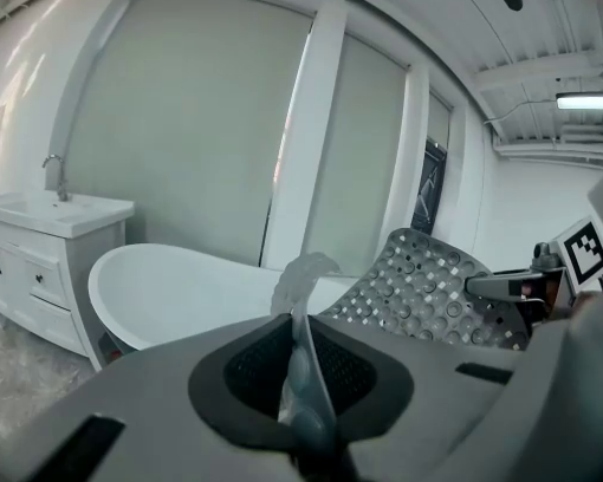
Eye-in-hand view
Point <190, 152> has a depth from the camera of 90.1 centimeters.
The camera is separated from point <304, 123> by 96.7 centimeters.
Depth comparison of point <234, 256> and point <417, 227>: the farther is point <417, 227>.
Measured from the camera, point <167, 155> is 85.4 centimeters away.
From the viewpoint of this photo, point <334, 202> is 131.4 centimeters away.
